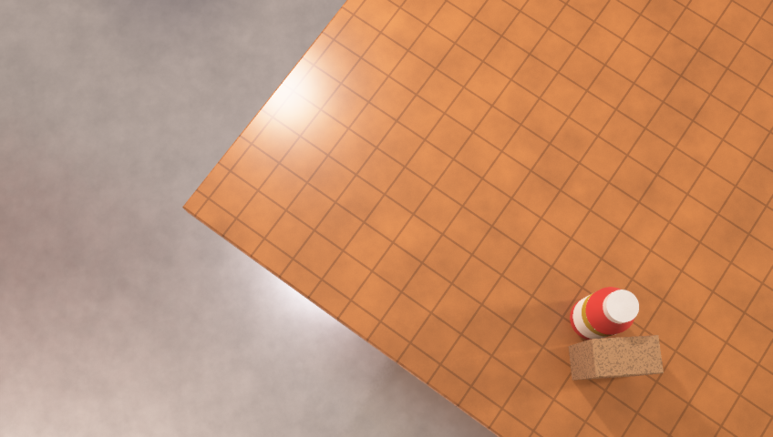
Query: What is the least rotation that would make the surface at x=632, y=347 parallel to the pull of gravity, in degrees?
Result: approximately 90 degrees
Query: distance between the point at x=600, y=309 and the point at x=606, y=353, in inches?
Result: approximately 1.6 in
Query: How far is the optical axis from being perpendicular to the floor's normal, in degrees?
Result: approximately 77 degrees
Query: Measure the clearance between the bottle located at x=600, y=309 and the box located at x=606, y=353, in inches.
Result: approximately 0.2 in
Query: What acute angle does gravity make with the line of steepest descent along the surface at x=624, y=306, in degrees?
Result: approximately 90 degrees
